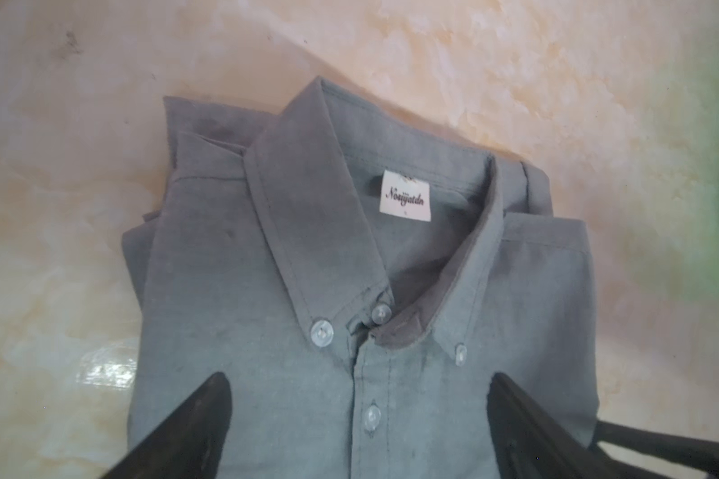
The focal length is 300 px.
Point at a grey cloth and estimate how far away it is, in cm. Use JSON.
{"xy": [270, 249], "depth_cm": 14.9}
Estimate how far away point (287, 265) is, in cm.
14.8
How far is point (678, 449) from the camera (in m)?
0.158
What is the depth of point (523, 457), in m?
0.076
